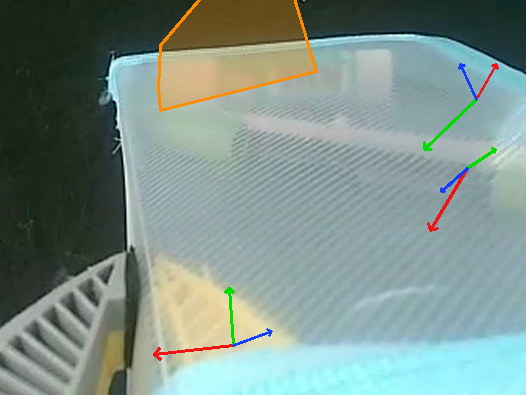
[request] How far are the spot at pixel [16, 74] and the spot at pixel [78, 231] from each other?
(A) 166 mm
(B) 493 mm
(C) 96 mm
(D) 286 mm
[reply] C
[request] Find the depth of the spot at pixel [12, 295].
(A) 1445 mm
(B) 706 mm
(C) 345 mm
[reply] C
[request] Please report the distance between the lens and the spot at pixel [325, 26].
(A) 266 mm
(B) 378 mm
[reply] B
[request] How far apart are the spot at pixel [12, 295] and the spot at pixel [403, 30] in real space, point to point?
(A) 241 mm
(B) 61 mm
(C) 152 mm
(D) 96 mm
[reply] A
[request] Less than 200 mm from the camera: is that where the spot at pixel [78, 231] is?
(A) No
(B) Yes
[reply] A
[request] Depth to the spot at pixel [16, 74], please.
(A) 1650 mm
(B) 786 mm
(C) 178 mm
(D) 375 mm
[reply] D
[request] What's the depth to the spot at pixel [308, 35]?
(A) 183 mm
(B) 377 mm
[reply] B
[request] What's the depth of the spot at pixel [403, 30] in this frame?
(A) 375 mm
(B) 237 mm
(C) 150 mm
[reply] A
